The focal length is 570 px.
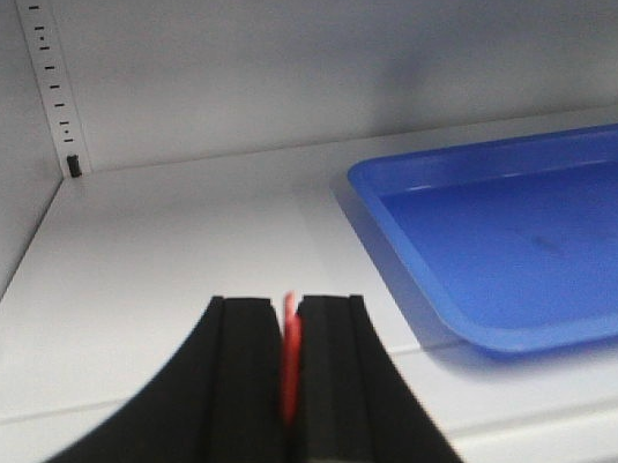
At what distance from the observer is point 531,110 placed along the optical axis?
69.4cm

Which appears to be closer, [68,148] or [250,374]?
[250,374]

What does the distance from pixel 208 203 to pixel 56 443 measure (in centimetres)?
27.3

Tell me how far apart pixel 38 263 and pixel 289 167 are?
25.9 centimetres

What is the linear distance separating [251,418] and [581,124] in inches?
26.37

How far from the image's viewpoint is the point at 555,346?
306 millimetres

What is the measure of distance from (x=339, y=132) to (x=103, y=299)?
35.0 centimetres

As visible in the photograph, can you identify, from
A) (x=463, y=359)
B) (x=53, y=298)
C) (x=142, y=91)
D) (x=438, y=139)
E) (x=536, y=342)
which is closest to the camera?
(x=536, y=342)

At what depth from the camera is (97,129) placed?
605 mm

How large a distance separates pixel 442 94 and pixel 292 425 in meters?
0.628

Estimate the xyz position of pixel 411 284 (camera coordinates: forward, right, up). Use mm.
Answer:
(399, 71, -36)

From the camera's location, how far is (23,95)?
1.716 feet

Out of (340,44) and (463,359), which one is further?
(340,44)

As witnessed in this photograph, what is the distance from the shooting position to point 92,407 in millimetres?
323

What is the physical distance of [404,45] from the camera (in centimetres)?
62.8

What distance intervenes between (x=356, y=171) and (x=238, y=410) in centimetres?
42.0

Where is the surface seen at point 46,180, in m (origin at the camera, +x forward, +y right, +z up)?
(0.562, -0.262, 0.051)

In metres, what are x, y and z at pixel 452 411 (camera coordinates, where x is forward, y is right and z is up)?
(0.307, 0.074, -0.093)

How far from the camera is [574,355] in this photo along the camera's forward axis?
0.334 meters

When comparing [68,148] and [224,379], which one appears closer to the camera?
[224,379]

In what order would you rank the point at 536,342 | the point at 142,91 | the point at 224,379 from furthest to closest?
the point at 142,91, the point at 536,342, the point at 224,379

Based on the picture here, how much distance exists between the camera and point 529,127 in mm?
654

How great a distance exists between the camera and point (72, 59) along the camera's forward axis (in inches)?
22.30
